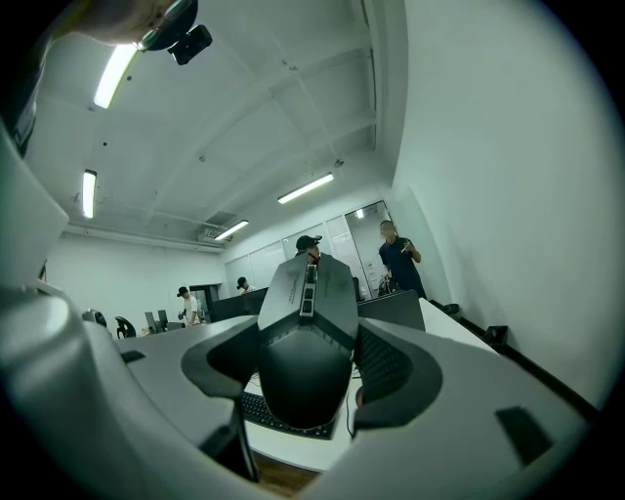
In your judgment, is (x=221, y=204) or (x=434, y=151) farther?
(x=221, y=204)

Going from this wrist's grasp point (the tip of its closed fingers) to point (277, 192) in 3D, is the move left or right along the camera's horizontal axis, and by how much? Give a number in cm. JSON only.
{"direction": "left", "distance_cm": 88.5}

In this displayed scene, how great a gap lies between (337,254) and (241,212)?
2994mm

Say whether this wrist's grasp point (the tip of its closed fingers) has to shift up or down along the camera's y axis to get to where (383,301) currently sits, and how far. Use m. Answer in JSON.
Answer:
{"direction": "down", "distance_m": 0.202}

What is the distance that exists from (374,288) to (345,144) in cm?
305.6

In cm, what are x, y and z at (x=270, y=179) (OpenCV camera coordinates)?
(-95.9, -151.5, 309.7)

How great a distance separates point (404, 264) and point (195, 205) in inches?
170.25

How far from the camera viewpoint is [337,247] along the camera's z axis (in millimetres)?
3043

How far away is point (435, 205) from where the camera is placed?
1.445 meters

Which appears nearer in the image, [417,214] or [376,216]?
[417,214]

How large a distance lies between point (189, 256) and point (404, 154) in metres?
5.489

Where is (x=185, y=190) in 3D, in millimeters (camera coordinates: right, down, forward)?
(-2700, -1172, 2439)

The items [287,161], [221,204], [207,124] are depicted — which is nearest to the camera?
[207,124]

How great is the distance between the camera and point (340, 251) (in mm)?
3015

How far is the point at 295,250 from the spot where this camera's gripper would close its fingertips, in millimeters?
3308

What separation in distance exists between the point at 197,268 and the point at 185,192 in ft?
7.652

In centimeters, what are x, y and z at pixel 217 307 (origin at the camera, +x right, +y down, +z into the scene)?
(-93.1, 59.8, 123.6)

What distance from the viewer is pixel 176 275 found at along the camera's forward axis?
10.460 feet

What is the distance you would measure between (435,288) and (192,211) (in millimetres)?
5537

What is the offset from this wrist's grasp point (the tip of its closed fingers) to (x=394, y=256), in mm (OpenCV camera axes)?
(954, 66, 1474)

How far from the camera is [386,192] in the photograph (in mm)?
2757

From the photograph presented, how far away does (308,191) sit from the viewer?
336.9 cm

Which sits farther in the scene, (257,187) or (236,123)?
(257,187)

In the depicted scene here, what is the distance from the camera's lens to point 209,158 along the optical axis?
204.3 centimetres

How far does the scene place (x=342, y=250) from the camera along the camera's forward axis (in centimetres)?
300.3

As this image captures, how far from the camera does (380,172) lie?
2809 mm

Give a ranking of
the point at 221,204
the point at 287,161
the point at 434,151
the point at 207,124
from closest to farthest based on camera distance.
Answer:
the point at 434,151, the point at 207,124, the point at 287,161, the point at 221,204
